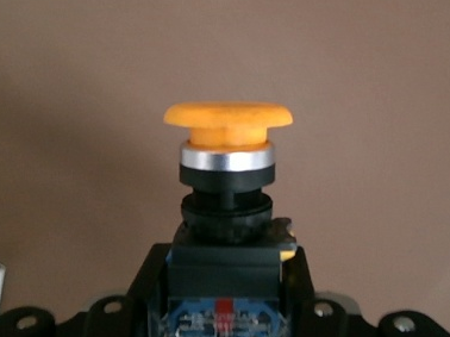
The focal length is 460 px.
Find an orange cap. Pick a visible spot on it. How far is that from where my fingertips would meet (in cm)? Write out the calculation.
Where the fingertips would meet: at (230, 273), depth ≈ 16.4 cm
Orange cap: at (219, 124), depth ≈ 14.4 cm
Ahead = object depth - fingertip depth = 14.4 - 16.4 = -2.0 cm
Right of the fingertips ≈ -0.2 cm
Down from the fingertips ≈ -5.4 cm
Straight-line distance = √(ahead² + right² + down²) = √((-2.0)² + (-0.2)² + (-5.4)²) = 5.8 cm
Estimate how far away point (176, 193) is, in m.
0.479
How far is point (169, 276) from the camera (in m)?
0.136
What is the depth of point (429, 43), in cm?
51.4
